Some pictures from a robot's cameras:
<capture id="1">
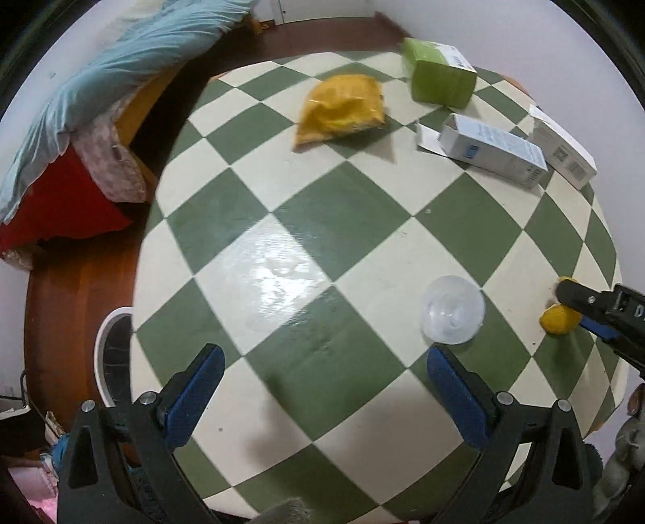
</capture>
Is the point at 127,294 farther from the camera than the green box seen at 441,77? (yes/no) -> Yes.
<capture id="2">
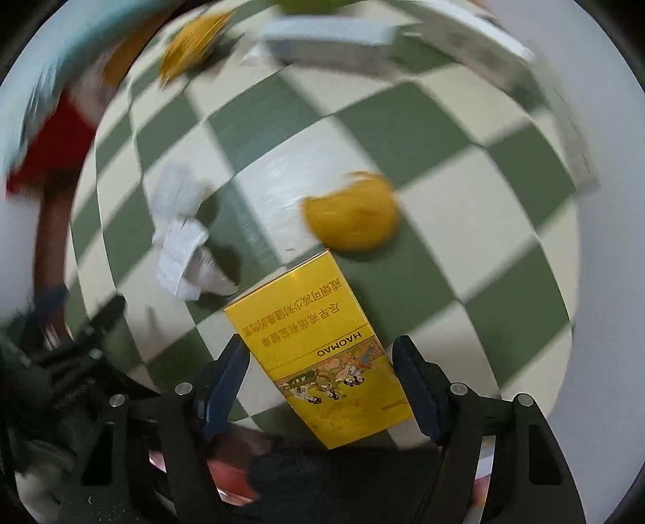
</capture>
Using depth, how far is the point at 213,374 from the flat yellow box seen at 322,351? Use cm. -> Approximately 4.9 centimetres.
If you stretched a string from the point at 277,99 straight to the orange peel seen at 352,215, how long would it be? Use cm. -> Approximately 11.8 centimetres.
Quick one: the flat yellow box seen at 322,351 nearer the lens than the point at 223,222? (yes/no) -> Yes.
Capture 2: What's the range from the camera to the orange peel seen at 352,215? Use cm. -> Approximately 13.0 centimetres.
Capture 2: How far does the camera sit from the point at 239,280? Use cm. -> Approximately 15.7 centimetres.
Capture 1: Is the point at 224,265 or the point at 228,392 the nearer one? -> The point at 228,392.
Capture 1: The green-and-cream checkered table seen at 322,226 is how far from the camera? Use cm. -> Approximately 17.3 centimetres.
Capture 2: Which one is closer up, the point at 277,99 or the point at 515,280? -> The point at 515,280.
